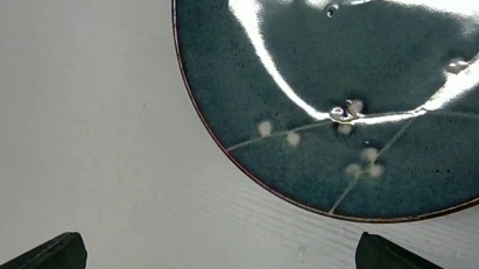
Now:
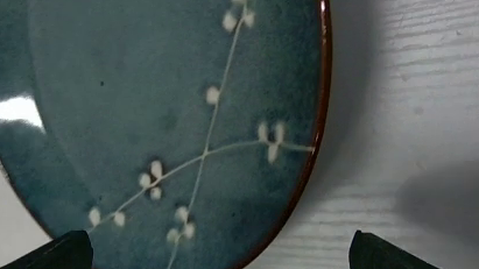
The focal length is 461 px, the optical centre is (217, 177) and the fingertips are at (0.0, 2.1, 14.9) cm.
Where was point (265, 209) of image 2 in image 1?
out of view
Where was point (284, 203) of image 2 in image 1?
out of view
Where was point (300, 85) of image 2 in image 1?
out of view
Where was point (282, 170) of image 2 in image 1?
out of view
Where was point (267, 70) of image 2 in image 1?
out of view
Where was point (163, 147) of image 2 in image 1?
[374, 91]
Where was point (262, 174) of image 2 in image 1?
out of view
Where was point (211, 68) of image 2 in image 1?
[468, 41]
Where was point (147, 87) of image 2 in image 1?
[381, 33]
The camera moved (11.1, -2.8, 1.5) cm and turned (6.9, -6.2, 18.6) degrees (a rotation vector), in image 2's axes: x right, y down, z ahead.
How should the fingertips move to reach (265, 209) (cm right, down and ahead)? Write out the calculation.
In image 1: out of view, so can't triangulate
Estimated depth ≈ 16.3 cm
Right of the camera = (x - centre x) × depth / focal length = (265 - 217) × 16.3 / 461 = 1.7 cm
Down from the camera = (y - centre y) × depth / focal length = (209 - 177) × 16.3 / 461 = 1.1 cm
Offset = (right, down, depth) - fingertips = (1.7, 1.1, 16.3) - (0.0, 2.1, 14.9) = (1.7, -1.0, 1.4) cm
Would the fingertips close on that exact spot? no
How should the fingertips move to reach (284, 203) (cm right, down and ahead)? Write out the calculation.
In image 1: out of view, so can't triangulate
Estimated depth ≈ 15.4 cm
Right of the camera = (x - centre x) × depth / focal length = (284 - 217) × 15.4 / 461 = 2.2 cm
Down from the camera = (y - centre y) × depth / focal length = (203 - 177) × 15.4 / 461 = 0.9 cm
Offset = (right, down, depth) - fingertips = (2.2, 0.9, 15.4) - (0.0, 2.1, 14.9) = (2.2, -1.2, 0.5) cm
Would the fingertips close on that exact spot? maybe
